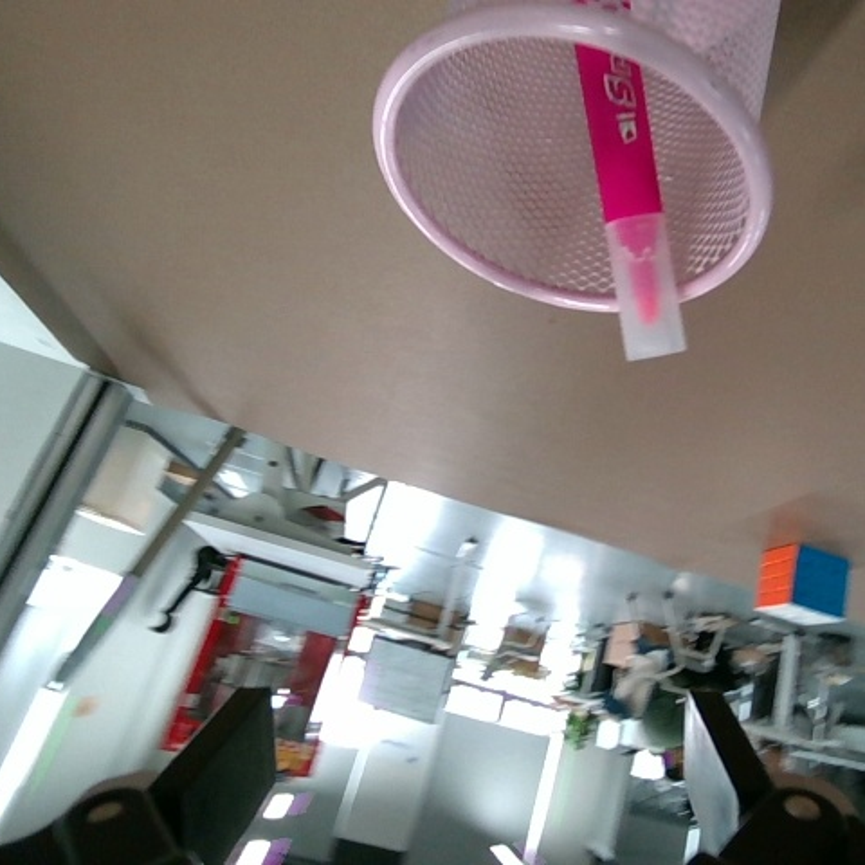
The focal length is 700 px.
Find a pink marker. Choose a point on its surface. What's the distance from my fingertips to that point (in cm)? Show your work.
Where the fingertips would meet: pixel (484, 704), depth ≈ 16.4 cm
Pink marker: pixel (613, 80), depth ≈ 15.9 cm
Ahead = object depth - fingertip depth = 15.9 - 16.4 = -0.5 cm
Right of the fingertips ≈ 3.0 cm
Down from the fingertips ≈ -14.5 cm
Total distance = √(ahead² + right² + down²) = √((-0.5)² + 3.0² + (-14.5)²) = 14.8 cm
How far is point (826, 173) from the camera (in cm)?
24.9
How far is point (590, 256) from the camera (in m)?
0.20
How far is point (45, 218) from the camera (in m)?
0.43
